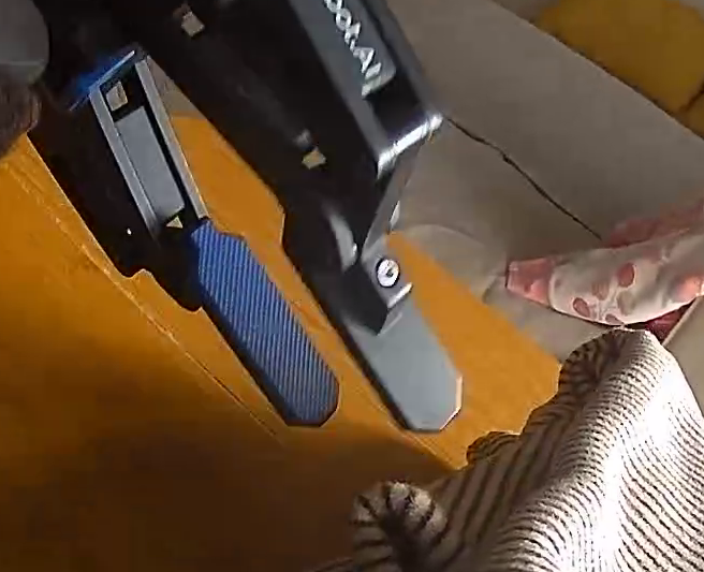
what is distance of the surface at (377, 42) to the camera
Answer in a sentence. From the lens, the surface at (377, 42) is about 12.8 centimeters away.
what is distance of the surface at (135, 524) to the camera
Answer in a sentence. From the lens, the surface at (135, 524) is about 20.2 centimeters away.
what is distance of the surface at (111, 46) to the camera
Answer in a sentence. From the lens, the surface at (111, 46) is about 15.4 centimeters away.
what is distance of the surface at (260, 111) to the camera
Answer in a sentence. From the lens, the surface at (260, 111) is about 14.0 centimeters away.
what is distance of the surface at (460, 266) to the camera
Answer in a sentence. From the lens, the surface at (460, 266) is about 97.3 centimeters away.
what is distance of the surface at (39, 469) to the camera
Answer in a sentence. From the lens, the surface at (39, 469) is about 20.1 centimeters away.
